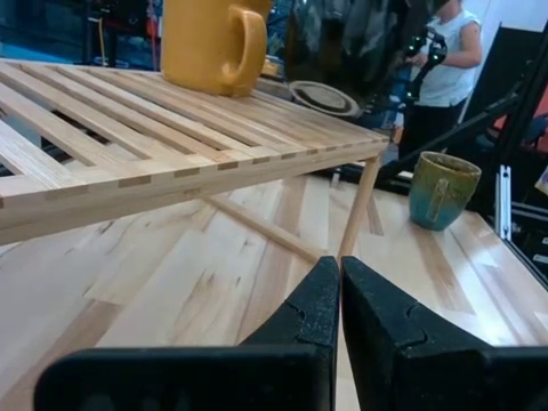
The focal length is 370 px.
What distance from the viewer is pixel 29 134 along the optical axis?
19.0 centimetres

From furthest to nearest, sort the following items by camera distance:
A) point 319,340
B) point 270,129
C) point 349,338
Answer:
point 270,129 → point 349,338 → point 319,340

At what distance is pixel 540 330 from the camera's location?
426 mm

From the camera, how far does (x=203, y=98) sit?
0.34 m

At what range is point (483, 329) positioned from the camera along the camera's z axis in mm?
408

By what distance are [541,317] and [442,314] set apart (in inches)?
6.24

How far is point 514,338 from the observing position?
402mm

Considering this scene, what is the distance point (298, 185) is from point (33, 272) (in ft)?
1.41

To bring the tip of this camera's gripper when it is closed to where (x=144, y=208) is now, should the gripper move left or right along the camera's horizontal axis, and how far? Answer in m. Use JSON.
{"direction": "left", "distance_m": 0.079}

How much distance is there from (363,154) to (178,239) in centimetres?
23.5

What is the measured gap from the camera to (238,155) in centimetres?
22.1

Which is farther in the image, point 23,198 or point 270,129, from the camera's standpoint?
point 270,129

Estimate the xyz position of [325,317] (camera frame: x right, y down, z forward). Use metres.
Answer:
(0.010, 0.021, 0.068)

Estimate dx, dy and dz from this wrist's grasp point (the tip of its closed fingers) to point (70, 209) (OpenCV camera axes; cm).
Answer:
(-9.7, -1.9, 3.9)

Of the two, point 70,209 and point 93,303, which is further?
point 93,303

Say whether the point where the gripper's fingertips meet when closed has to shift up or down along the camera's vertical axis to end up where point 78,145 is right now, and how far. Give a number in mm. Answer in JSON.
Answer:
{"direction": "up", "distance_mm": 49}

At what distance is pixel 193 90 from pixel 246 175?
0.18m

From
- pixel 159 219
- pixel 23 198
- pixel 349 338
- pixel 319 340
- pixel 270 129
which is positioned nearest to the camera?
pixel 319 340

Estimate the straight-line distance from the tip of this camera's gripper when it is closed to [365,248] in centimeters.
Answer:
44.0

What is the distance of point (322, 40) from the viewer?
1.065ft

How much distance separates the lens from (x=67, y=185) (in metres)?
0.14

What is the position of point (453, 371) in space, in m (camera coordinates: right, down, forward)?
(0.020, 0.019, 0.040)

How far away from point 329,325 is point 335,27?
0.31 m

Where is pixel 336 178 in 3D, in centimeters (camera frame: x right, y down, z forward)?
(12.3, -5.2, 71.7)

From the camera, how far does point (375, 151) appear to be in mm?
365

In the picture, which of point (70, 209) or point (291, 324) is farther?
point (70, 209)

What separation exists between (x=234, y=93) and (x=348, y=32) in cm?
12.7
